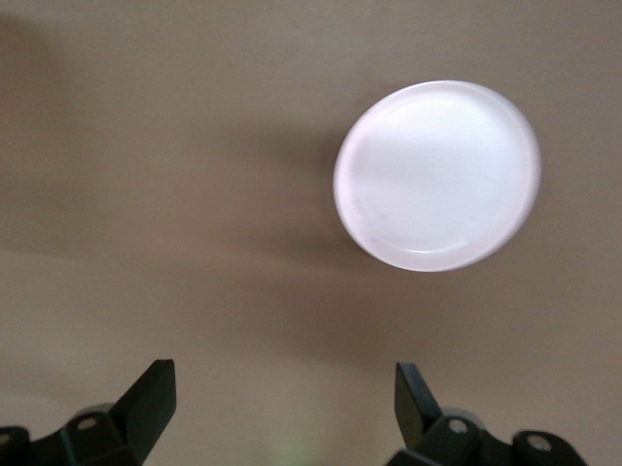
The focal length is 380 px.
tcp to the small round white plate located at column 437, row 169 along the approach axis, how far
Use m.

0.220m

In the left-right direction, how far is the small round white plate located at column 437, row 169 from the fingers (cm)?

right by 13.6cm

